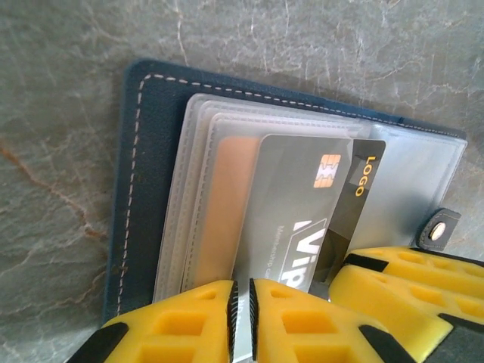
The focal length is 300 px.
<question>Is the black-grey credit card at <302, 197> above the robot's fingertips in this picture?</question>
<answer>Yes.</answer>
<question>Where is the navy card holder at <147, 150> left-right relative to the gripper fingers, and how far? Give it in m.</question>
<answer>0.022 to the left</answer>
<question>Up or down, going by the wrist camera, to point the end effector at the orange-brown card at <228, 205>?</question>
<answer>up</answer>
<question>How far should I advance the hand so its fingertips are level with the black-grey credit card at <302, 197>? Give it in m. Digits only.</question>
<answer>0.012</answer>
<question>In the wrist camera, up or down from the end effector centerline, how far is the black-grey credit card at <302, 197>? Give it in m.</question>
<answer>0.028 up</answer>
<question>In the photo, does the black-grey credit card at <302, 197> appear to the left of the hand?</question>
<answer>No.</answer>
